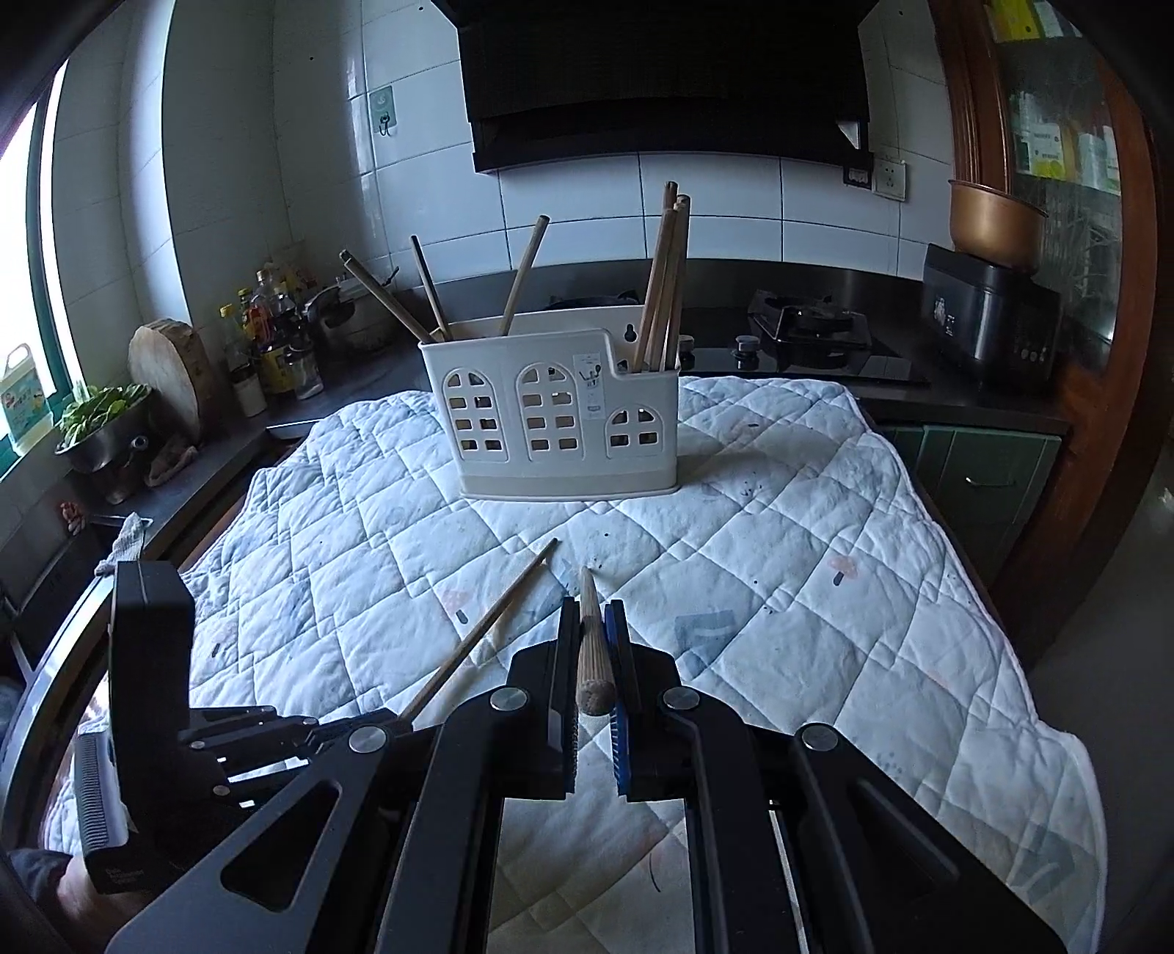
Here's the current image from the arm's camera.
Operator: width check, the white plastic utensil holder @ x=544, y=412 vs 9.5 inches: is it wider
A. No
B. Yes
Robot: A
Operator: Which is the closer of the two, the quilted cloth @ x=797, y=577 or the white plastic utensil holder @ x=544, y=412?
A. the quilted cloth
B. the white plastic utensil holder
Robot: A
